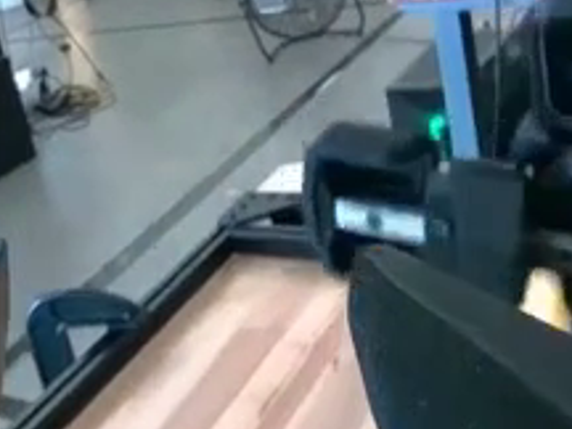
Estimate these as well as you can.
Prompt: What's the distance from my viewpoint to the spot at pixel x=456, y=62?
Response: 1.66 meters.

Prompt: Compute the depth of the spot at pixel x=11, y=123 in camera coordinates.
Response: 3.66 meters.

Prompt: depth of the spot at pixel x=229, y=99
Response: 3.99 meters.

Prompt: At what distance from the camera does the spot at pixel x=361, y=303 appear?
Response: 0.11 meters.

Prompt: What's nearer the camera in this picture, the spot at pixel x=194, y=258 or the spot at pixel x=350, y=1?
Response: The spot at pixel x=194, y=258.

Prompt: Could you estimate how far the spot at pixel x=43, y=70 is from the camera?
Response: 4.60 meters.

